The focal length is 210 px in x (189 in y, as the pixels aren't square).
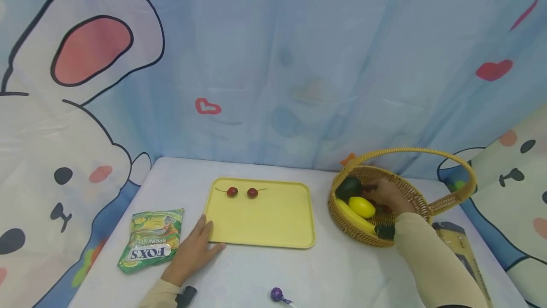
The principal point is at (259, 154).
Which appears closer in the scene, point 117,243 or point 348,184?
point 117,243

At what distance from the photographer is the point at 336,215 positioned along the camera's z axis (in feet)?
1.866

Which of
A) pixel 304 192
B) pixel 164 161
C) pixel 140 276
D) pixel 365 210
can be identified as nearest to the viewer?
pixel 140 276

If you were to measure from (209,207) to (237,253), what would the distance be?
0.531 feet

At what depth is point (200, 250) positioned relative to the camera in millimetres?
469

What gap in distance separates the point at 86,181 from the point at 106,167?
5.0 centimetres

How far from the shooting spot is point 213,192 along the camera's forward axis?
64.6 centimetres

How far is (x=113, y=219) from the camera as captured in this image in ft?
1.826

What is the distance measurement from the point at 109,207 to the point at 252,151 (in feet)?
1.415

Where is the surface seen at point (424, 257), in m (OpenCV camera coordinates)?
(0.283, 0.196, 0.359)

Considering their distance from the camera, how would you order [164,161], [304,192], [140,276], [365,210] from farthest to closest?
[164,161] > [304,192] > [365,210] > [140,276]

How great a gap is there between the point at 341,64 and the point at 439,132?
0.394 meters

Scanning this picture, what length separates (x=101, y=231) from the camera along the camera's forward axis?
0.520 meters

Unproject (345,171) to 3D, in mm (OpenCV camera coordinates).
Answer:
(213, 48, 520)

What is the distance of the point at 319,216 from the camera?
60.8 cm

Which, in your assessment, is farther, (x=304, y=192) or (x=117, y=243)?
(x=304, y=192)

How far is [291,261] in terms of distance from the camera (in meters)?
0.517

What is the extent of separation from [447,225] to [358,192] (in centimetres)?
24.8

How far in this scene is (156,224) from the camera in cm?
54.0

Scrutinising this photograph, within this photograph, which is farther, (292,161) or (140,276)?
(292,161)

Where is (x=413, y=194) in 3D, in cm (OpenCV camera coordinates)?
(44.5, 13.0, 60.5)

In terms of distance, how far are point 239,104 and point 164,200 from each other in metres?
0.383

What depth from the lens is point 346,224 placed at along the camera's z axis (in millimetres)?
548
